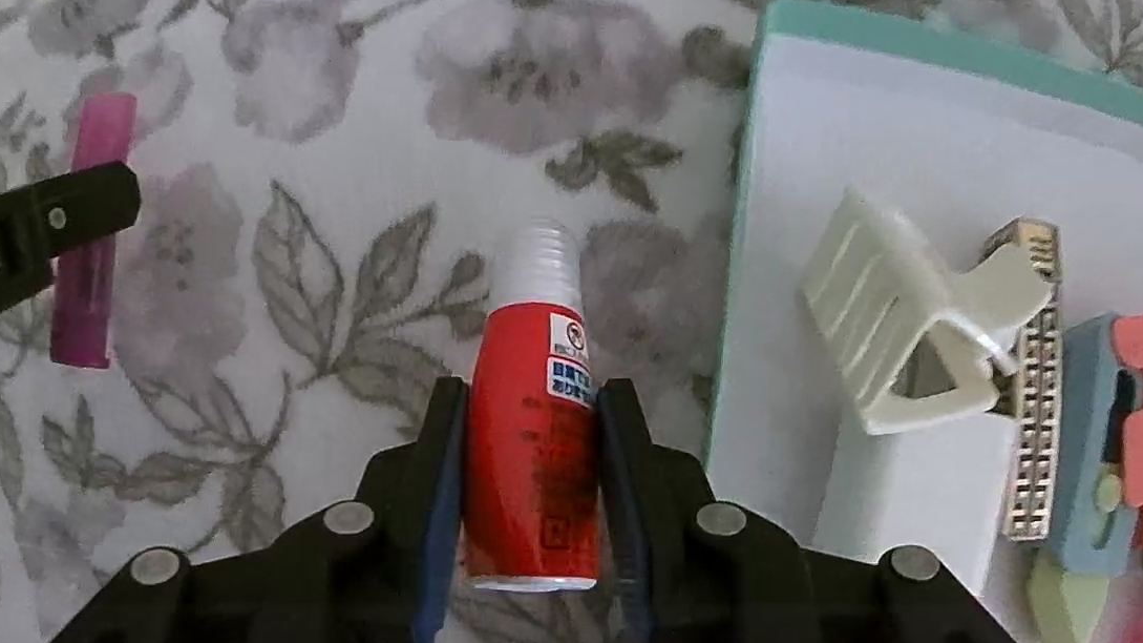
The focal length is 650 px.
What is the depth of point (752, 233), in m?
0.160
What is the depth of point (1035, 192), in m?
0.150
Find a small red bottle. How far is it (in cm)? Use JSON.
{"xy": [533, 433], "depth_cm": 10.9}
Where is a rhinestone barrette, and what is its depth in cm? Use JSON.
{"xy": [1035, 380], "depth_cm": 11.7}
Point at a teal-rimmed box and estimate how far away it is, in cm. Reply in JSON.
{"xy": [736, 244], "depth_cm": 13.1}
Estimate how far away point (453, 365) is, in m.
0.163
